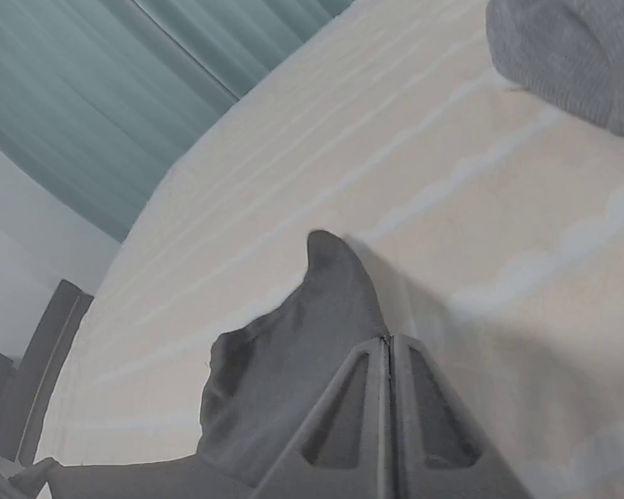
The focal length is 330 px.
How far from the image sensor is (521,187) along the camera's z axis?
14.0 centimetres

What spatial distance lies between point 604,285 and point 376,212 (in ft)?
0.480

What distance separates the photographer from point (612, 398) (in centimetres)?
7.9

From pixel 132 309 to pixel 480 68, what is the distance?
62.3cm

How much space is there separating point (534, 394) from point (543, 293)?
41 millimetres

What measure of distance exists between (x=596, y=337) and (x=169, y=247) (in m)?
0.611

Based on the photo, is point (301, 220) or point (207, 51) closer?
point (301, 220)

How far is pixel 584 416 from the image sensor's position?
0.084 m

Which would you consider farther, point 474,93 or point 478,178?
point 474,93

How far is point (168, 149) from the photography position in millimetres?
1777

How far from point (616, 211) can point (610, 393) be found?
73 millimetres

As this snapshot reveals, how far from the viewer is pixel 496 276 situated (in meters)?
0.133

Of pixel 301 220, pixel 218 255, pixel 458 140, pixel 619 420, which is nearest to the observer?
pixel 619 420

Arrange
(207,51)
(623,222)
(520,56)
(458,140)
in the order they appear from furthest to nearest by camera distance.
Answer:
(207,51)
(458,140)
(520,56)
(623,222)

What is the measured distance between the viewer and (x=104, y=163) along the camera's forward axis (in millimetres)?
1936

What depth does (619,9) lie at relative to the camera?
69 mm

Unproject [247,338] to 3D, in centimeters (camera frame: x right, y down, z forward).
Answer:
(-4.6, 6.4, 23.8)

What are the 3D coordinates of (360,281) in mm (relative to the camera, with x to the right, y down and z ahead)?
(26, 18, 180)

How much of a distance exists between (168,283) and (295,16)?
1.255m

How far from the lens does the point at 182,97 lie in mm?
1515

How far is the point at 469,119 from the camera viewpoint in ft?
0.625

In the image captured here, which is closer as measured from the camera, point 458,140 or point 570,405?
point 570,405

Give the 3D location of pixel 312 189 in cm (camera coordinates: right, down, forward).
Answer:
(0.0, -5.5, 30.3)
